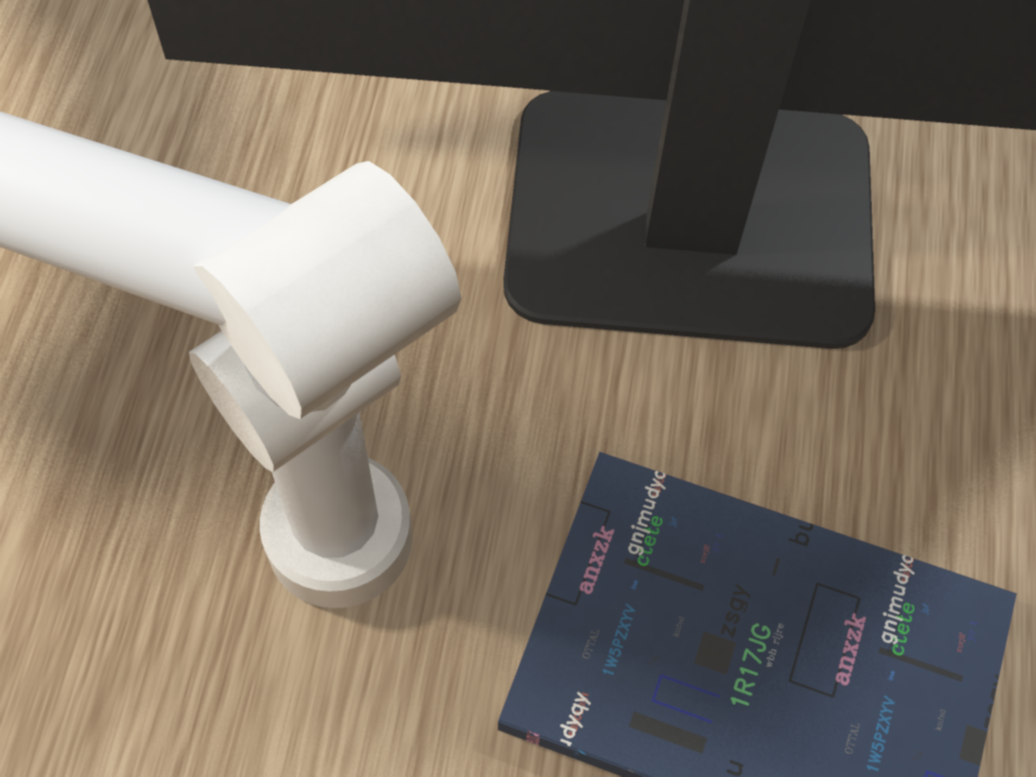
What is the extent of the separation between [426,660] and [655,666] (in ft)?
0.392

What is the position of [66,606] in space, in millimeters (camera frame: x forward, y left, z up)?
(740, 238, -115)

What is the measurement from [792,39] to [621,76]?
0.351 ft

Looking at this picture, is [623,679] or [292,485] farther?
[623,679]

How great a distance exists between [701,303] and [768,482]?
0.115m

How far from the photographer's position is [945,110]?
29.33 inches

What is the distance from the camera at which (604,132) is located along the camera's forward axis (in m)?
0.877

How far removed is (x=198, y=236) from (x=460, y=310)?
1.254 ft

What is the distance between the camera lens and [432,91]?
902mm

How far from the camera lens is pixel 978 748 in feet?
2.285

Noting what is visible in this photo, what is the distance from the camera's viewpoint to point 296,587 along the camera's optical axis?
2.373 feet

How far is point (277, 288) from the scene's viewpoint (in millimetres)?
428

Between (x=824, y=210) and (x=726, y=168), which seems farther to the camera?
(x=824, y=210)

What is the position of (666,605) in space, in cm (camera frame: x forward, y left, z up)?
(72.8, -7.7, -11.3)

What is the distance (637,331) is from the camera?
82.0 centimetres

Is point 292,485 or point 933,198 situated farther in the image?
point 933,198

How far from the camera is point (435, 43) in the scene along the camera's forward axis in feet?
2.407

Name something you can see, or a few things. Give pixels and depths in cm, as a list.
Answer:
- monitor [710, 139]: 74.2 cm
